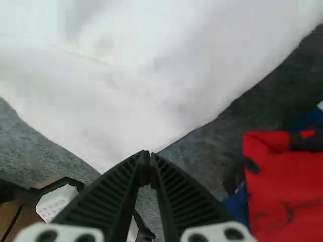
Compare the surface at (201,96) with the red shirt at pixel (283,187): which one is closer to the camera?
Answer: The nearer one is the red shirt at pixel (283,187).
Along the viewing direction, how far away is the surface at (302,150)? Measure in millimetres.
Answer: It's about 101 millimetres away.
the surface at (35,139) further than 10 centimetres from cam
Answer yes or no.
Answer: Yes
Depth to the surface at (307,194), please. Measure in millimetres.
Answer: 104 millimetres from the camera.
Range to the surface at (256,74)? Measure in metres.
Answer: The camera is 0.118 metres from the surface at (256,74).
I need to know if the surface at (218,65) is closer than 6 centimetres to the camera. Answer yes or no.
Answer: No
